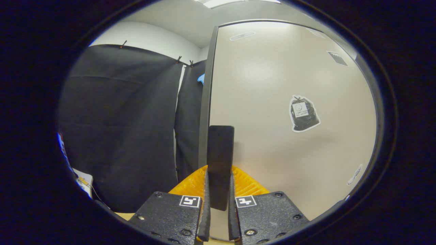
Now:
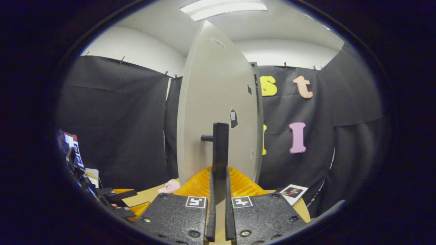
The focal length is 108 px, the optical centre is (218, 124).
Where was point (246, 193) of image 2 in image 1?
on the gripper
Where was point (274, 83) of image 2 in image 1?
hidden
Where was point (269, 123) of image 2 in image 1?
hidden
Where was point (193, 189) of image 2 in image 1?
on the gripper
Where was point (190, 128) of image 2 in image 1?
moved
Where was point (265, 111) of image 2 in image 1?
hidden
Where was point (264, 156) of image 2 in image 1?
hidden
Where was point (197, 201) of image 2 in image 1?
on the gripper
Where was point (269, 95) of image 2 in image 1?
hidden
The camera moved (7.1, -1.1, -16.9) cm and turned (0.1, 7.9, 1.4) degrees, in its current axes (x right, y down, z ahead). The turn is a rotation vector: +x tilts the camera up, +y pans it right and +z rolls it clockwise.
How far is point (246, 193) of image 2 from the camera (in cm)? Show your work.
In image 1: it moves with the camera, so can't triangulate
Depth ≈ 7.0 cm
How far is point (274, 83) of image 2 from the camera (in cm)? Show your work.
In image 1: hidden, so can't triangulate
Depth ≈ 86.2 cm
